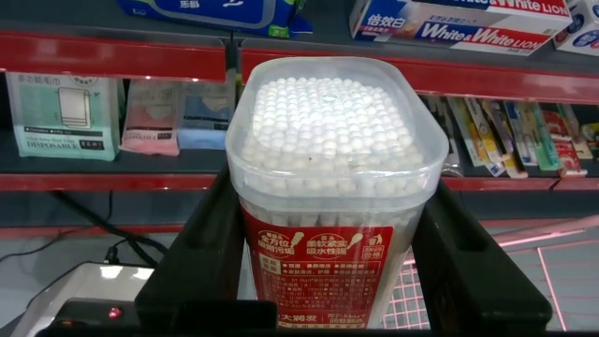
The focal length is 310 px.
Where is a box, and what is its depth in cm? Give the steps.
Position in the image: (493, 26)
Opposite edges: (350, 27), (564, 27)
Size in pixels = 564 - 350 = 214 px
Actual size: about 23.5 cm
Depth = focal length * actual size / size in pixels = 310 * 23.5 / 214 = 34.0 cm
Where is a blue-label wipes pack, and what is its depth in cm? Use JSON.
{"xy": [267, 18], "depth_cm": 29.4}
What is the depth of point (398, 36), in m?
0.33
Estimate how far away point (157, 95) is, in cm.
70.1
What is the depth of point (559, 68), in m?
0.38
